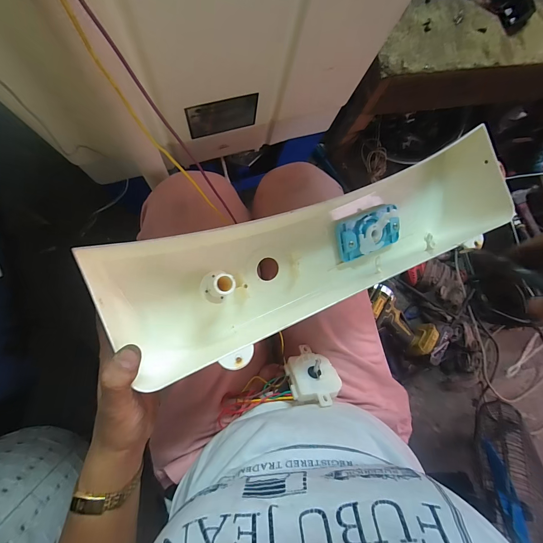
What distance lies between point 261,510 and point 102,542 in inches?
6.07

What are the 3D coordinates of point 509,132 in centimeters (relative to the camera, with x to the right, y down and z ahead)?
(63.1, -36.7, 76.6)

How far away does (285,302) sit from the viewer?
13.44 inches

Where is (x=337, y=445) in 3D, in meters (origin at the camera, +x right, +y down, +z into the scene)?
(0.064, 0.171, 0.279)

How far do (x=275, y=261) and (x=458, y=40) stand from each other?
514 millimetres

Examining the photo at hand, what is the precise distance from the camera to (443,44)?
0.484 meters

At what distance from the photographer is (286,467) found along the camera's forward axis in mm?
256

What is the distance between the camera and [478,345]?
725 mm

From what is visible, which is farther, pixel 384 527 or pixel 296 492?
pixel 296 492

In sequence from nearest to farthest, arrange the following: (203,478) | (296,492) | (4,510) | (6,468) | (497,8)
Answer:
(296,492) → (203,478) → (4,510) → (6,468) → (497,8)

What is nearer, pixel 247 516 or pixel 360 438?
pixel 247 516

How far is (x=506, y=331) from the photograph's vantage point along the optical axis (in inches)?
32.30

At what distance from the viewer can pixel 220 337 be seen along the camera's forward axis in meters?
0.316

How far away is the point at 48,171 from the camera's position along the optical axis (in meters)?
0.677

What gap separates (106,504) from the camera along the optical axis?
0.766 feet

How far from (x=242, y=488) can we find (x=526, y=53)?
0.768 metres

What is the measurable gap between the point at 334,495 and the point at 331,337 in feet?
0.627

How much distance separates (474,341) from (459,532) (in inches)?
26.86

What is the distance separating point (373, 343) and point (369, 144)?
52.1cm

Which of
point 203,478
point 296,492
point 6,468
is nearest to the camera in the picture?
point 296,492

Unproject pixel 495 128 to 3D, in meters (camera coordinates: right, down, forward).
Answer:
(0.615, -0.391, 0.793)

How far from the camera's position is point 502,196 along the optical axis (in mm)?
347
